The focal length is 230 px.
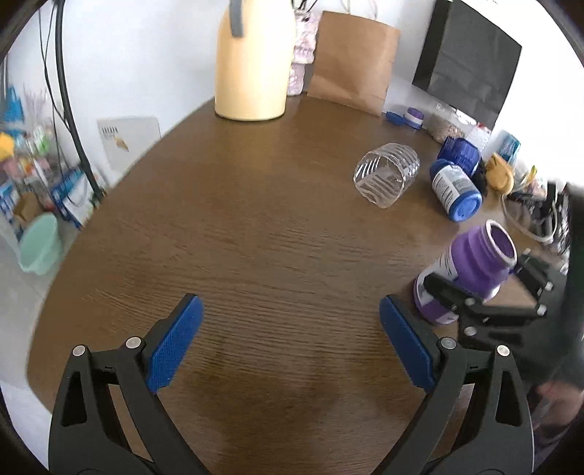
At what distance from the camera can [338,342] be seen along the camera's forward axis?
165 millimetres

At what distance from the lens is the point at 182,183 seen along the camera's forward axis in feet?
0.822

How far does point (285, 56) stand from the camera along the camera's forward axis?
0.312m

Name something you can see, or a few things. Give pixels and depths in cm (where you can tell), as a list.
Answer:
- white label (456, 188): 25.3 cm
- grey handle (236, 19)
- brown wood-grain round table (256, 219): 23.2 cm

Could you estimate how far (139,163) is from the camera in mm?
265

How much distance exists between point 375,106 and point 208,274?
58.5 centimetres

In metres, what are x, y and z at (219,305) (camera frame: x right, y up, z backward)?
(-0.057, -0.058, -0.170)

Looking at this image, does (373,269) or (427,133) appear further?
(427,133)

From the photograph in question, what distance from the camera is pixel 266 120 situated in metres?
0.392

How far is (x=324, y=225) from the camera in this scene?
243mm

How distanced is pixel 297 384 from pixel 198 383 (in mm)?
73

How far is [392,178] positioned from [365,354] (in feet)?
0.647

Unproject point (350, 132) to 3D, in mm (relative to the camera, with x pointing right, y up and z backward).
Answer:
(124, 206, -414)

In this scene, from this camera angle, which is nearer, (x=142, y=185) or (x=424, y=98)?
(x=142, y=185)

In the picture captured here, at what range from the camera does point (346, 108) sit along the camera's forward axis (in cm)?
52.3

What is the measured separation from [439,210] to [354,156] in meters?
0.169

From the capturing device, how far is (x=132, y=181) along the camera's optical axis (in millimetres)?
241

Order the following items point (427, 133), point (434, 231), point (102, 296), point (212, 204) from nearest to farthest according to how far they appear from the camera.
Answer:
1. point (102, 296)
2. point (212, 204)
3. point (434, 231)
4. point (427, 133)
